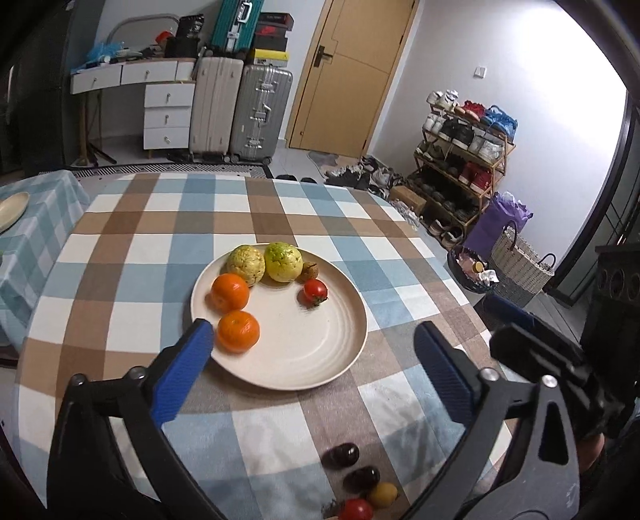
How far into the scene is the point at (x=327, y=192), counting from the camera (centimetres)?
The depth is 66.5 centimetres.
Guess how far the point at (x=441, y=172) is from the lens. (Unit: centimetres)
The depth is 173.3 centimetres.
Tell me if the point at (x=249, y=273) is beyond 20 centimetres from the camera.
Yep
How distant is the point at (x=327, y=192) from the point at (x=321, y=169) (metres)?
About 1.802 metres.
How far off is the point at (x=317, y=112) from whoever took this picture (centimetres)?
Looks like 240.9 centimetres.
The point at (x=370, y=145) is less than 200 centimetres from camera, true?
Nope
